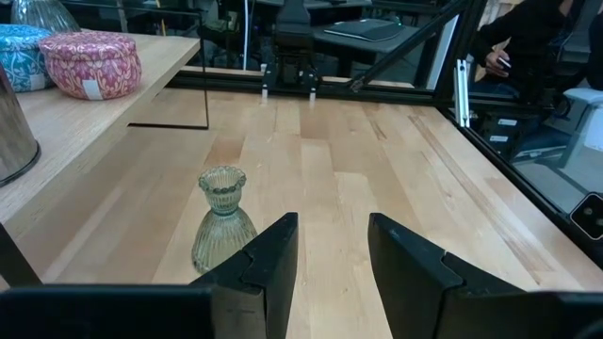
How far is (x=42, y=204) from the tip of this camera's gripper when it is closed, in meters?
0.141

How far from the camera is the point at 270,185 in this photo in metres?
0.412

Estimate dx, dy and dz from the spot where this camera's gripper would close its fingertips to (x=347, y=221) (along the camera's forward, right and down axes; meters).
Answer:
(0.256, 0.041, 0.040)

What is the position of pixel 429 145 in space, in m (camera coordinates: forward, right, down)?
(0.557, 0.229, -0.049)

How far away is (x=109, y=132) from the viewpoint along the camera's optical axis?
200mm

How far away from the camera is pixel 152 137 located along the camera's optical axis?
0.490m

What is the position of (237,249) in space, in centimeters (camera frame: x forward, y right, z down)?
(28.5, -6.2, 7.2)

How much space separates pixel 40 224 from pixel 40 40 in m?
0.195

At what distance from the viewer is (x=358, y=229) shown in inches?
14.09

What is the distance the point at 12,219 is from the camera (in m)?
0.131

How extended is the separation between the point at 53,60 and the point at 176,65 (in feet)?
0.440

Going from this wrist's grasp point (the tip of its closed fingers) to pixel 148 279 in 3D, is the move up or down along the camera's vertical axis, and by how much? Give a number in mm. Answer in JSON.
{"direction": "down", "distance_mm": 79}

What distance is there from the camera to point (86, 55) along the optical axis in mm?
217

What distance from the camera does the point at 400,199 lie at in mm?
413

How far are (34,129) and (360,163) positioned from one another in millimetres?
391

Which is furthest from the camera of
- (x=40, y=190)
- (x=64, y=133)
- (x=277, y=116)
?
(x=277, y=116)

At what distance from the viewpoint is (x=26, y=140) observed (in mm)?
158

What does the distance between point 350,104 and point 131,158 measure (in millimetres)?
455

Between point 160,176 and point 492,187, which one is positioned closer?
point 160,176

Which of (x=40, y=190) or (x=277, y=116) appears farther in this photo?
(x=277, y=116)

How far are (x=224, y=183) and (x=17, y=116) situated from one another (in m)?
0.138

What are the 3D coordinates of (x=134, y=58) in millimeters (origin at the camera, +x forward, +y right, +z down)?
(242, -136, -91)

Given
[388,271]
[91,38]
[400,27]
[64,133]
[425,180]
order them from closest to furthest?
[388,271]
[64,133]
[91,38]
[425,180]
[400,27]

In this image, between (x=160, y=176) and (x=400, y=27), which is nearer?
(x=160, y=176)

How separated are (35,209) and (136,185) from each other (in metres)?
0.263

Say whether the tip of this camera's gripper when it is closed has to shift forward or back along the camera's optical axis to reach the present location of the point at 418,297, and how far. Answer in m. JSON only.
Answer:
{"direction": "back", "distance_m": 0.041}

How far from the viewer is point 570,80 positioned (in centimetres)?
71.0
